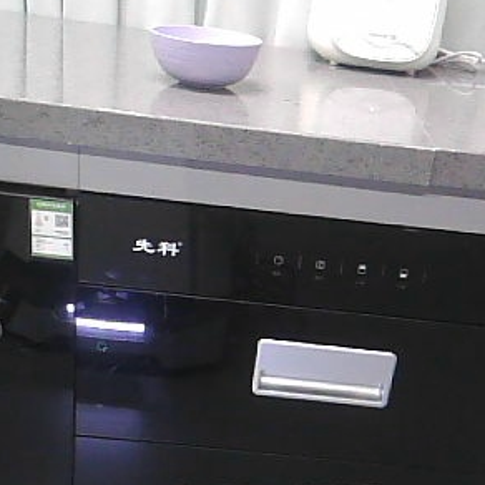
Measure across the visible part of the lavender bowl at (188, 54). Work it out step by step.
True size ≈ 11.7 cm
Edges: (152, 50), (253, 63)
Size in pixels = √((253 - 152)² + (63 - 50)²) = 102 px
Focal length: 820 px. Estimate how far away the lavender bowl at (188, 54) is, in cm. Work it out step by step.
Depth = focal length × true size / size in pixels = 820 × 11.7 / 102 = 94.1 cm
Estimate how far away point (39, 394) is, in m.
0.980
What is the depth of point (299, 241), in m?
0.904
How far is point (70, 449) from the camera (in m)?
1.018
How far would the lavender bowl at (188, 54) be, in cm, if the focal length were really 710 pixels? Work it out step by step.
Depth = focal length × true size / size in pixels = 710 × 11.7 / 102 = 81.4 cm
